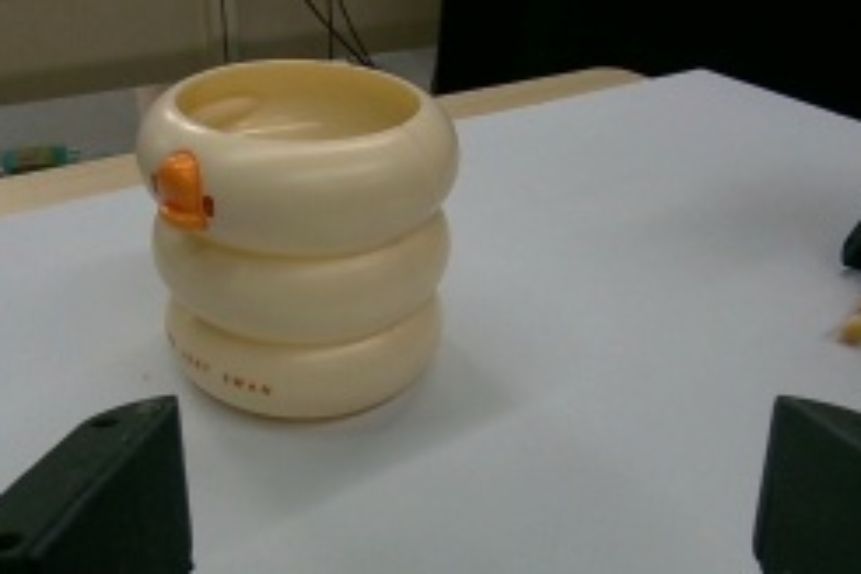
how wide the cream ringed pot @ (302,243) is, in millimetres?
94 mm
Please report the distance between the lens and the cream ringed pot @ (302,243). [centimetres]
22.1 cm
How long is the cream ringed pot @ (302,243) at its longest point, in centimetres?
13.1 cm
